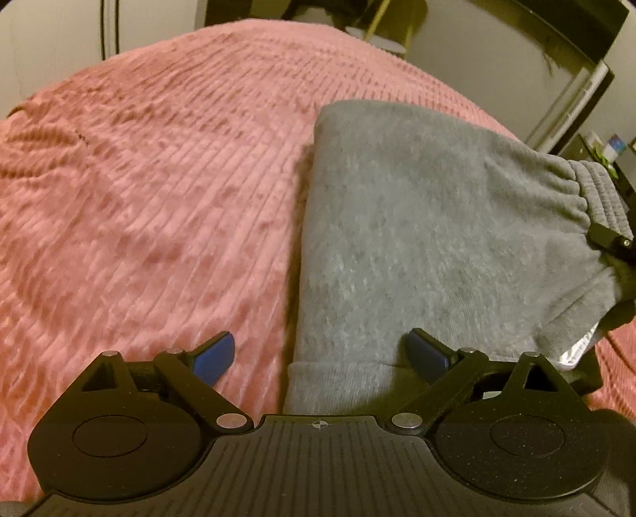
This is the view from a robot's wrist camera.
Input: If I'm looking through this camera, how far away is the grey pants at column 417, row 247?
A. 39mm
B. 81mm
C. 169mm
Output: C.
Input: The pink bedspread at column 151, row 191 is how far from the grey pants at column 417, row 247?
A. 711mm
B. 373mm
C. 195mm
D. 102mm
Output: C.
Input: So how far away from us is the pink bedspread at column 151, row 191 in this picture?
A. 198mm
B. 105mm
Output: A.
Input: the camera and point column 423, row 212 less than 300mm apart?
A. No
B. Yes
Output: B.
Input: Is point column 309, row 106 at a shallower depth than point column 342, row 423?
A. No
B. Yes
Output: A.
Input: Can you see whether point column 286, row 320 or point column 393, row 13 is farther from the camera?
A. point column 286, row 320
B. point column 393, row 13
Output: B.
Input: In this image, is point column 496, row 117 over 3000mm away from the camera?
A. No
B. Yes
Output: A.
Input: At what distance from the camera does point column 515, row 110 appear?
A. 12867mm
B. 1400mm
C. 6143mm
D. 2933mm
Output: B.
